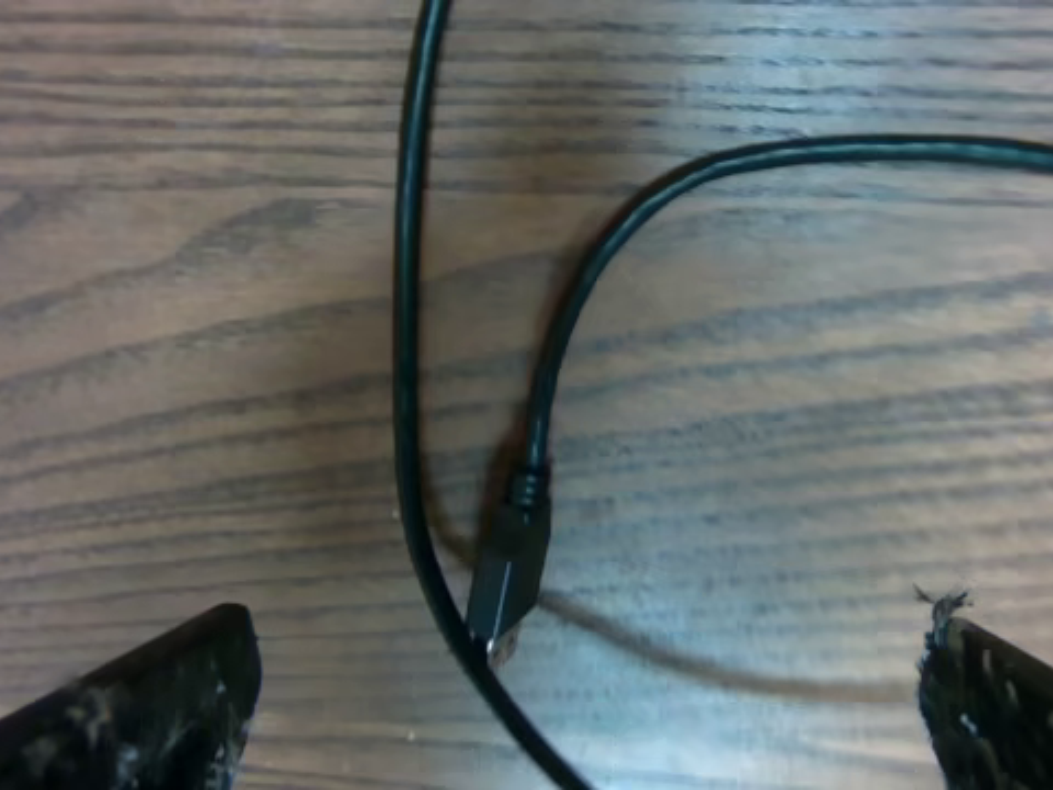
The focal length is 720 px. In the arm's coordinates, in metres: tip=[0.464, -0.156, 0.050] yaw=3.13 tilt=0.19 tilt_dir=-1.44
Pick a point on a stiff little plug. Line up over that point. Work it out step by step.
Stiff little plug: pixel (505, 582)
Spot straight below the gripper: (602, 490)
Error right in the image ≈ -0.019 m
Error up in the image ≈ -0.013 m
Image right, in the arm's axes = (cos(yaw), sin(yaw)) = (cos(3.13), sin(3.13)) = (-1.000, 0.012)
Image up, in the arm's axes = (-sin(yaw), cos(yaw)) = (-0.012, -1.000)
Move = error right * image right + error up * image up = -0.019 * (-1.000, 0.012) + (-0.013) * (-0.012, -1.000) = (0.019, 0.013) m
Target = tip + move = (0.464, -0.156) + (0.019, 0.013) = (0.483, -0.143) m
Distance to move = sqrt(0.019^2 + 0.013^2) = 0.023 m
Lined up before moving (within 0.02 m)? 0.023 >= 0.02, so no
